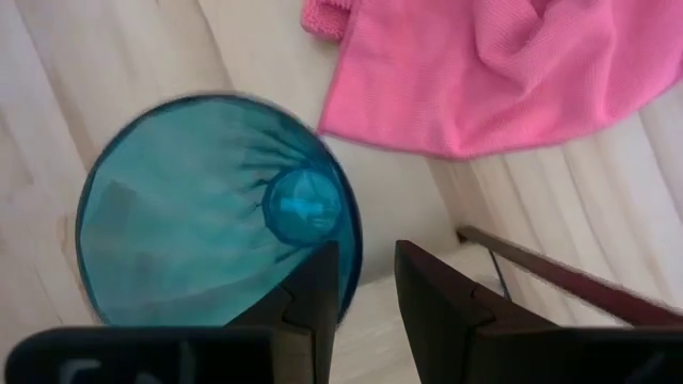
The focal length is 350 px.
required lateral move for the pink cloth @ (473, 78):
right
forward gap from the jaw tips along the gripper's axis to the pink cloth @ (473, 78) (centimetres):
15.0
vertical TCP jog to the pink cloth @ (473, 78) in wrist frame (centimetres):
up: 4.8
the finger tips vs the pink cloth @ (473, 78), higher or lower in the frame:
lower
